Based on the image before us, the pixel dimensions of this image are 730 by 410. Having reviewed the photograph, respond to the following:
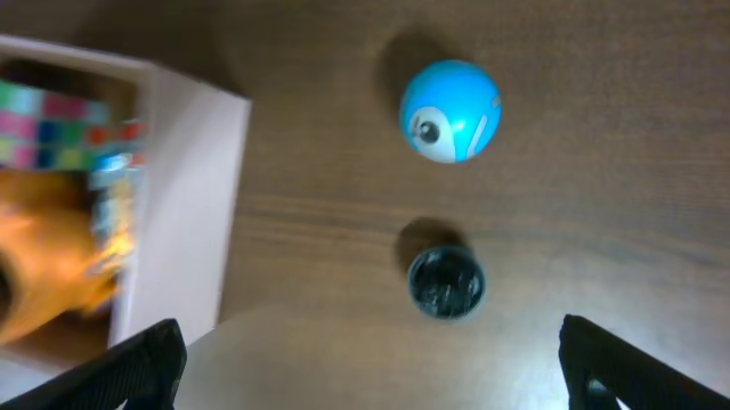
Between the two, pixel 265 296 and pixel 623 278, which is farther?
pixel 265 296

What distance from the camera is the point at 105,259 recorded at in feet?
0.77

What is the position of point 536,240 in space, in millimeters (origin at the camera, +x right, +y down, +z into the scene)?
(122, 26, 256)

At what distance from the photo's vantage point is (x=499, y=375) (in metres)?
0.27

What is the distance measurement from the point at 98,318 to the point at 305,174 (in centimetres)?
17.8

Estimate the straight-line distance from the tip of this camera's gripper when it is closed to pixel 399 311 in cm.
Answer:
19.2

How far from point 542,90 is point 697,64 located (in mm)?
91

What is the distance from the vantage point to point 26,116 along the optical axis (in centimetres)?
25.3

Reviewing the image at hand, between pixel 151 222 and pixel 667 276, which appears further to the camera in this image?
pixel 667 276

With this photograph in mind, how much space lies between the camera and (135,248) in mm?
196

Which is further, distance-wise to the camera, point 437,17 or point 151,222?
point 437,17

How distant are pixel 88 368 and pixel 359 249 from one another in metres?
0.21

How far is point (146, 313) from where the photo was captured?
0.22 meters

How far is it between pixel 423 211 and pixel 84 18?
0.32 metres

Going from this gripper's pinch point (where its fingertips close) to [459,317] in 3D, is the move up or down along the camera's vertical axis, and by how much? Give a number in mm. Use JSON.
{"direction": "down", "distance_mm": 41}

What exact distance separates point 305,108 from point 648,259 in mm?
260

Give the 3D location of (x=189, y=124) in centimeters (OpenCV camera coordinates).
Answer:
(-10.2, -4.7, 22.0)

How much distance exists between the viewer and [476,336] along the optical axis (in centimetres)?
27.0

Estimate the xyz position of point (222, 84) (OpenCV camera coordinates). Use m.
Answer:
(-0.108, -0.093, 0.288)

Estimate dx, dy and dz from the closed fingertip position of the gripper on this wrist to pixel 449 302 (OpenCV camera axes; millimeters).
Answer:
(59, 31, 152)

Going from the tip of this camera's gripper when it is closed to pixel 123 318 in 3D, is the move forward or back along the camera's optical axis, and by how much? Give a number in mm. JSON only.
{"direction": "forward", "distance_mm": 107}

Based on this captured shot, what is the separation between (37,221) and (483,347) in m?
0.32

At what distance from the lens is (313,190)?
282mm

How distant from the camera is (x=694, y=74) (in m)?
0.23

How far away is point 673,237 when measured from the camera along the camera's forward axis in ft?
0.79
